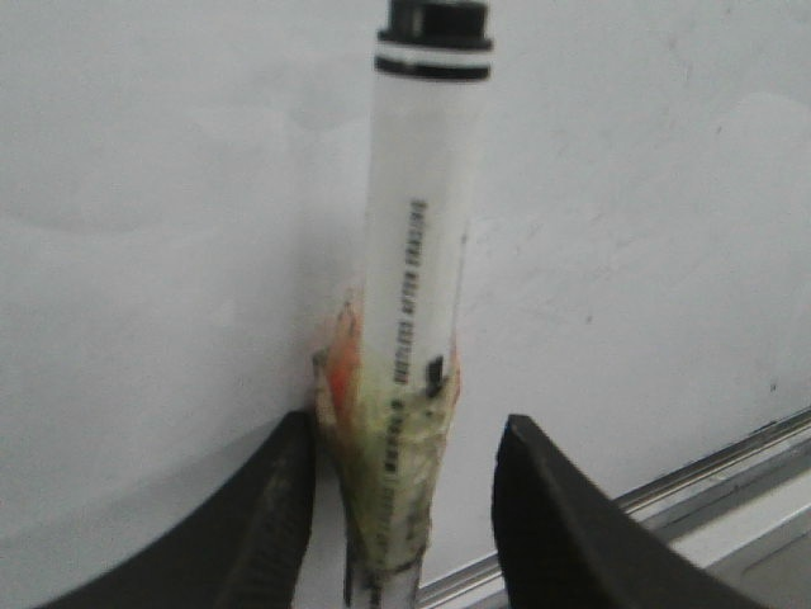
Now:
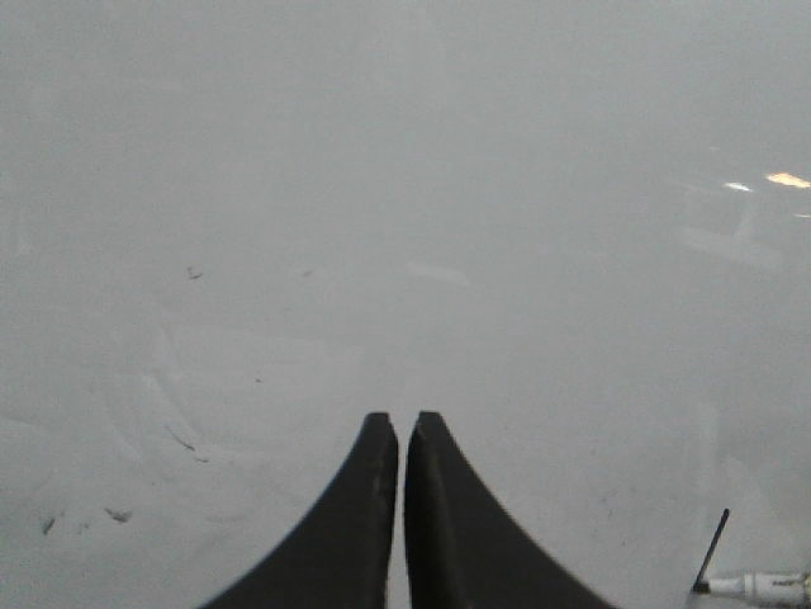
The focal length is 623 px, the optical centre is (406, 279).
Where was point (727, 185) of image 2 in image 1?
out of view
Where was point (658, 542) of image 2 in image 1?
[773, 115]
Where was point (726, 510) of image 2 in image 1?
out of view
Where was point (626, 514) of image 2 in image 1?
[713, 66]
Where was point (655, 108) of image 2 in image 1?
out of view
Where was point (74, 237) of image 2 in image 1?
out of view
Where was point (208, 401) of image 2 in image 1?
out of view
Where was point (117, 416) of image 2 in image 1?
out of view
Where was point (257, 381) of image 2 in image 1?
out of view
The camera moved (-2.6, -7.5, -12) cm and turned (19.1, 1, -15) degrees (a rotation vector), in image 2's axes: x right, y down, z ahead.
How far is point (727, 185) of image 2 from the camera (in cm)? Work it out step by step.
Same point in image 1: out of view, so can't triangulate
Estimated depth ≈ 23.6 cm
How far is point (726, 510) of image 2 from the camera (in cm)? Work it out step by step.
Same point in image 1: out of view, so can't triangulate
Estimated depth ≈ 26.9 cm
